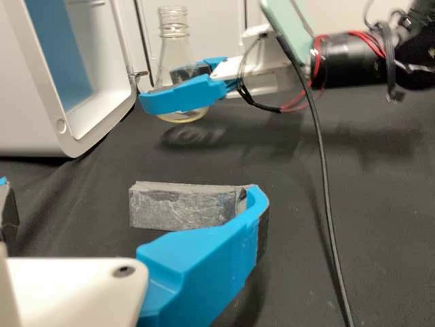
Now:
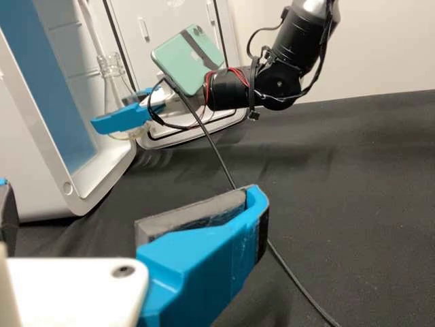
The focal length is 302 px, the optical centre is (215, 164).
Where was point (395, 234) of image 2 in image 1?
[405, 222]
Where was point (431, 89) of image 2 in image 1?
out of view
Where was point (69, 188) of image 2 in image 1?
[63, 126]
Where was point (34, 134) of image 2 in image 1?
[28, 60]
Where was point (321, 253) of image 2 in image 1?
[326, 231]
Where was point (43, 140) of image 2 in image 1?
[38, 69]
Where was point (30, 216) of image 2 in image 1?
[18, 150]
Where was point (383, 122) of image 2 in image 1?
[402, 104]
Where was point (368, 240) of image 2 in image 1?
[377, 225]
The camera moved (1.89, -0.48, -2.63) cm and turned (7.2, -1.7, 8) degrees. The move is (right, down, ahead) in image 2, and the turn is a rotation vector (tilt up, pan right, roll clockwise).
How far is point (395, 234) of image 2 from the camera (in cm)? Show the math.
In image 1: (405, 222)
Lens distortion: small
Corrected for the turn = (405, 222) rotated by (-7.2, 1.7, -8) degrees = (433, 235)
Parallax in x = 433 − 395 = 38 px
Pixels from centre = 433 − 215 = 218 px
Depth = (focal length × move right − pixels from centre × move ahead) ÷ parallax = (302 × 1.89 − 218 × (-2.63)) ÷ 38 = (570.78 − (-573.34)) ÷ 38 = 1144.12 ÷ 38 = 30.1 cm
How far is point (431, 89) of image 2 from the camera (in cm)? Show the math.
In image 1: out of view, so can't triangulate
Estimated depth ≈ 66.1 cm
